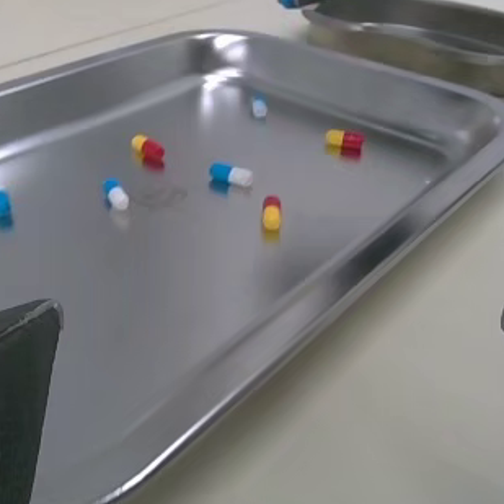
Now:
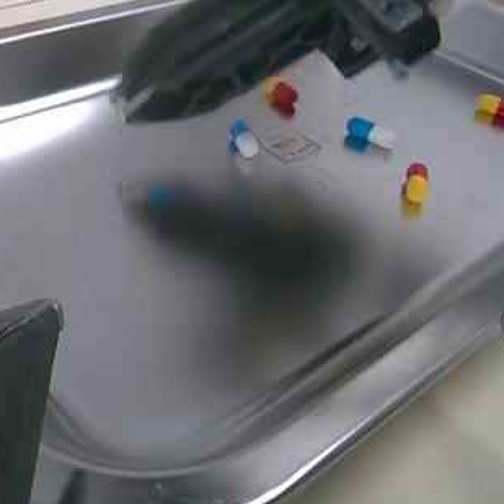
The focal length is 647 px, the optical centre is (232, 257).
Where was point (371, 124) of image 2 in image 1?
[229, 168]
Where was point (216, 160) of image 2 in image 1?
[94, 216]
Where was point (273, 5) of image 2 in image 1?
moved
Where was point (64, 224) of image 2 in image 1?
out of view
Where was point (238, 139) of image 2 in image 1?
[111, 195]
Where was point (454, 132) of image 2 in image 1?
[306, 165]
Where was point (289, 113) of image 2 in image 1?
[158, 166]
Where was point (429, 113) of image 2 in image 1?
[285, 151]
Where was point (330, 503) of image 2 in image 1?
[200, 488]
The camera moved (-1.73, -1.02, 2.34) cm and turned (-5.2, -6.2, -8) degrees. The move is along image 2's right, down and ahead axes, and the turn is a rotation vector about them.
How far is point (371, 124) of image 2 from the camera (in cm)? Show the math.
In image 1: (229, 168)
Lens distortion: small
With the camera's turn undone = (229, 168) rotated by (5.2, 6.2, 8) degrees = (317, 112)
Parallax in x = 317 - 371 = -54 px
Pixels from centre = 317 - 232 = 85 px
Depth = (focal length * move right - pixels from centre * move ahead) / parallax = (647 * (-1.73) - 85 * 2.34) / (-54) = (-1119.31 - 198.9) / (-54) = -1318.21 / (-54) = 24.4 cm
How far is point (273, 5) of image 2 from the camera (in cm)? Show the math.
In image 1: it moved, so can't triangulate
Depth by eye ≈ 18.7 cm
